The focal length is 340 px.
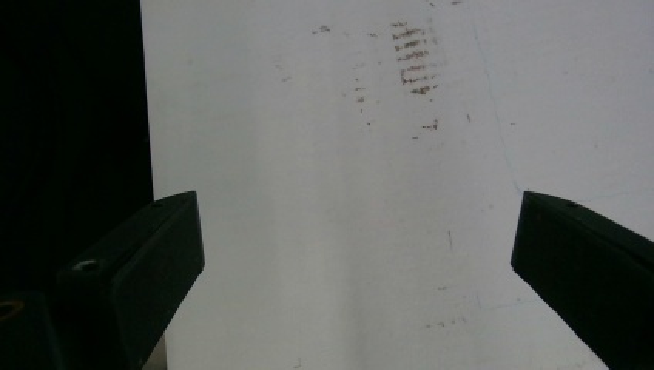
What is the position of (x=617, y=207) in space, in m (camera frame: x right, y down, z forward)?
(0.247, 0.019, 0.282)

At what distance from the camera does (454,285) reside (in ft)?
0.886

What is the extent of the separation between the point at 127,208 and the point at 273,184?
7.99 inches

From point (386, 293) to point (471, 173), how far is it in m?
0.124

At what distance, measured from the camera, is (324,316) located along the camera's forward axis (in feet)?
0.871

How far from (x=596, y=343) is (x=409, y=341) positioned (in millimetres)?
212

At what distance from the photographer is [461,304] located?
0.268 meters

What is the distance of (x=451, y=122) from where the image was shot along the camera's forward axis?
0.953 feet

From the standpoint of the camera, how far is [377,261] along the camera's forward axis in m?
0.272

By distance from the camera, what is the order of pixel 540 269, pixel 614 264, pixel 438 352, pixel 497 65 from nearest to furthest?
pixel 614 264 → pixel 540 269 → pixel 438 352 → pixel 497 65

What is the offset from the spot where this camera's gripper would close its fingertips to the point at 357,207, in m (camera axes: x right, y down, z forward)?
(0.017, 0.012, 0.166)

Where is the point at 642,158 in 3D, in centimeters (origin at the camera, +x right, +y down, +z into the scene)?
(27.4, -2.3, 28.9)

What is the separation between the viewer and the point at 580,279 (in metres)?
0.074

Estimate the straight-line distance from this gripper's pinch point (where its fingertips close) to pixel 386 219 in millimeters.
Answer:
172

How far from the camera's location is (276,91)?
29.3 centimetres

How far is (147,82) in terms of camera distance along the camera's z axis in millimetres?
293

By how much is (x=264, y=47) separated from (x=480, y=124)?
0.663 feet

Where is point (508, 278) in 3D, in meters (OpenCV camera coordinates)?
(0.148, 0.076, 0.272)

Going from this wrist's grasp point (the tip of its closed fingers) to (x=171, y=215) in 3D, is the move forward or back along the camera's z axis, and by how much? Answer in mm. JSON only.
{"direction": "back", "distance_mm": 32}

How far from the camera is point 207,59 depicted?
296 millimetres

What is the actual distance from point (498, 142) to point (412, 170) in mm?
80

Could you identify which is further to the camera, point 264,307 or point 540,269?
point 264,307

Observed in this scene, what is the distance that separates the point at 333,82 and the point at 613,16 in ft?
0.876

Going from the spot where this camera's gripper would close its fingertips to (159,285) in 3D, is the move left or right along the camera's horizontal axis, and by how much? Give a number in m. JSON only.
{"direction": "left", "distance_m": 0.045}

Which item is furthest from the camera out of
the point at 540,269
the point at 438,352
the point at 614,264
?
the point at 438,352

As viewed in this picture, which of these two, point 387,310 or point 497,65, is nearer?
point 387,310
